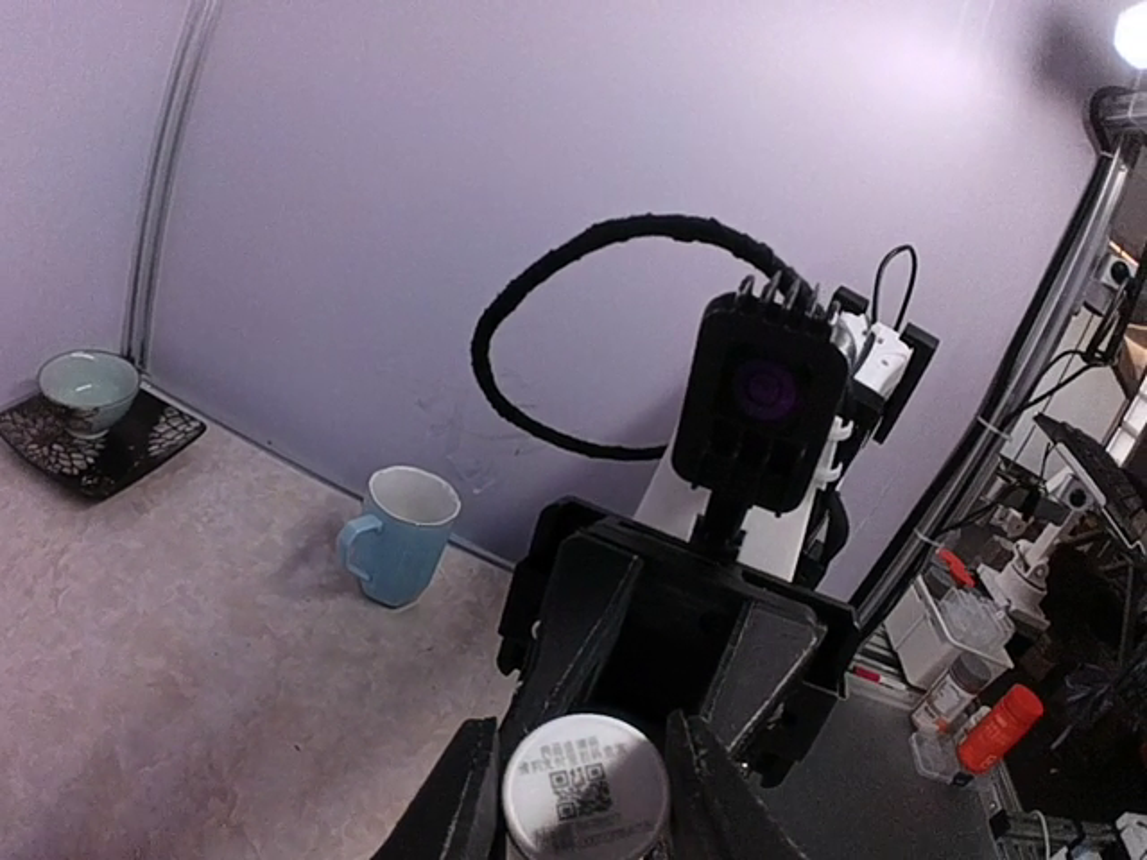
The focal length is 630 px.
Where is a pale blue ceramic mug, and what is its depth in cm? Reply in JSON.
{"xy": [391, 545], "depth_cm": 50.5}
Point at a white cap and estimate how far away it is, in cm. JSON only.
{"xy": [586, 780], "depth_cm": 8.2}
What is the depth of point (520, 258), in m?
0.632
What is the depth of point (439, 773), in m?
0.075
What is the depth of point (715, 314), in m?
0.131
